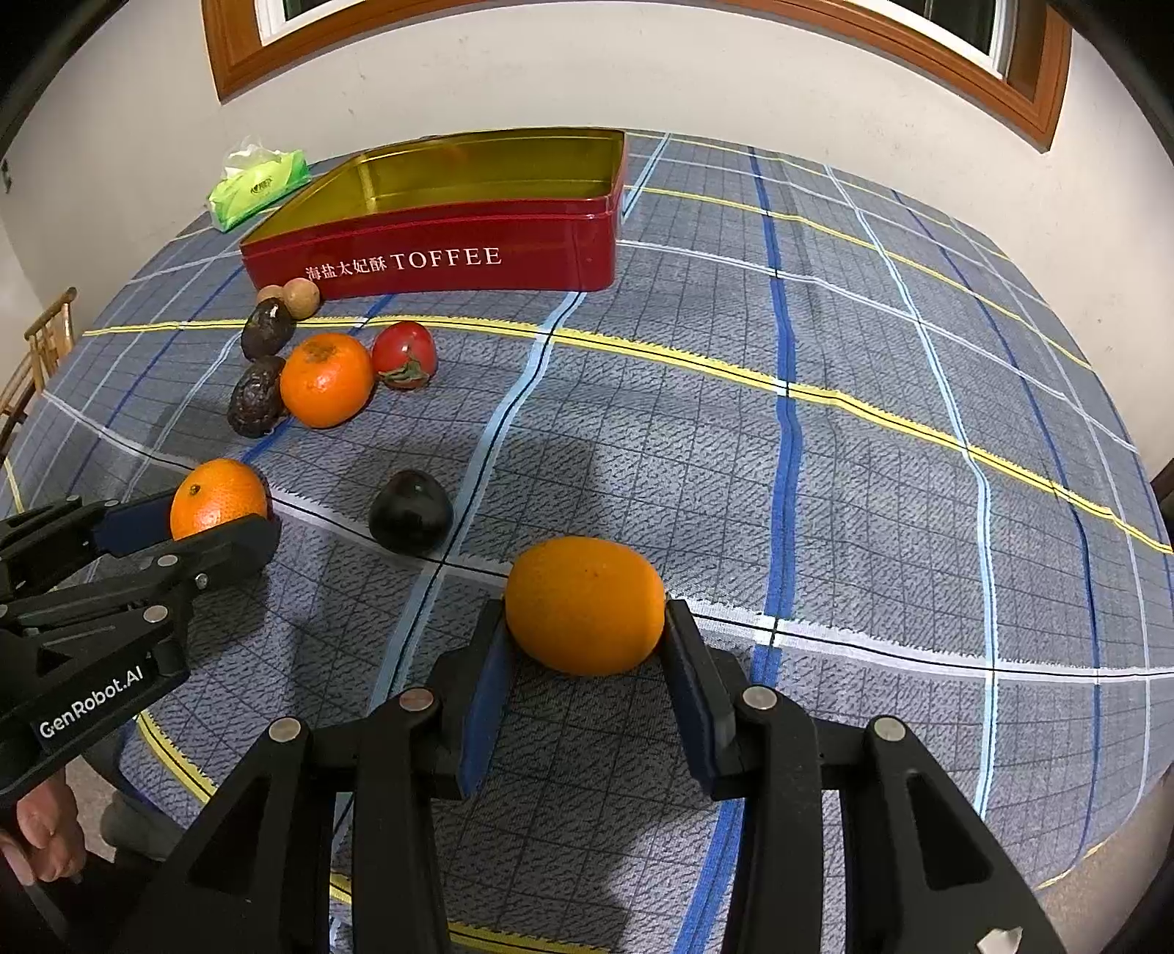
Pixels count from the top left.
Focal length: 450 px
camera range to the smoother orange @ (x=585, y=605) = 101 mm
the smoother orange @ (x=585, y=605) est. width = 39 mm
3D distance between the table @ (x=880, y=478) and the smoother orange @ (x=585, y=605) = 134 mm
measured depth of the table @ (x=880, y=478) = 154 mm
